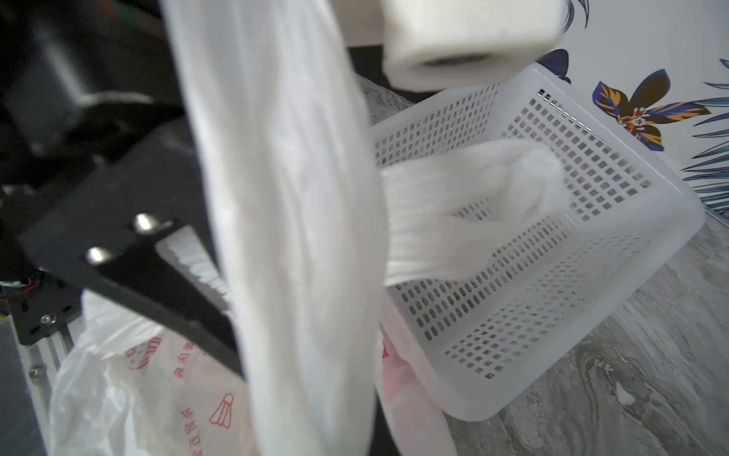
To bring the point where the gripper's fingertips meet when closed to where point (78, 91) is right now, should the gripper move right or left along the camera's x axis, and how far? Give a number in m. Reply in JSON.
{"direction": "left", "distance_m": 0.049}

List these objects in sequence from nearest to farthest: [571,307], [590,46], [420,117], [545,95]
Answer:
[571,307], [420,117], [545,95], [590,46]

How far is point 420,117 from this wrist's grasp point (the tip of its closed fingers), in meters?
0.293

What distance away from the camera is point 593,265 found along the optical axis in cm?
28.8

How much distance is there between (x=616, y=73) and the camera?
416mm

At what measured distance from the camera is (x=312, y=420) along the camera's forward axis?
5.5 cm

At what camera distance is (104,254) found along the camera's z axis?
6.8 centimetres

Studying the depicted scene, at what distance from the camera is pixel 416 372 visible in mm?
208

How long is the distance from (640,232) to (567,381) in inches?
7.14

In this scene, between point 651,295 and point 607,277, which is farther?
point 651,295

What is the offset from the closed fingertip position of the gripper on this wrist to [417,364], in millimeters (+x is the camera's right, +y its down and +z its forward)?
(52, 57, 113)

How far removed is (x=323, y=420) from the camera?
64 millimetres

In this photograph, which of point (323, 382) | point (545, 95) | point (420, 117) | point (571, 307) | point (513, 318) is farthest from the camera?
point (545, 95)

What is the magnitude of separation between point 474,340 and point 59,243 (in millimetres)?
323

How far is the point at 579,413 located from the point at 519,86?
390 mm

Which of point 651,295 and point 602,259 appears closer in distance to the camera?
point 602,259

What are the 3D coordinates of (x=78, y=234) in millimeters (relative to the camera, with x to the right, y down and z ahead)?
(-69, 3, 64)

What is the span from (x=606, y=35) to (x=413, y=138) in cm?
36.5

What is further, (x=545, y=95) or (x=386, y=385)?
(x=545, y=95)

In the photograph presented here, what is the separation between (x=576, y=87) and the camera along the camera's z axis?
463mm

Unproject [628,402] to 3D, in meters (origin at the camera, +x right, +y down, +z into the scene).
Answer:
(0.318, 0.193, 0.293)

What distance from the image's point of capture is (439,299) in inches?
12.77

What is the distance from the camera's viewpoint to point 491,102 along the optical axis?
1.217 ft

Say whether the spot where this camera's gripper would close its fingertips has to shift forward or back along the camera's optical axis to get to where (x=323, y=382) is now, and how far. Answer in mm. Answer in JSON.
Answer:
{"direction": "back", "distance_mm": 39}

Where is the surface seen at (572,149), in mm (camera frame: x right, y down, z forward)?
(301, -94, 349)

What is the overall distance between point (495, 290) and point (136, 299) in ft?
1.195

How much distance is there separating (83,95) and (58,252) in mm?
47
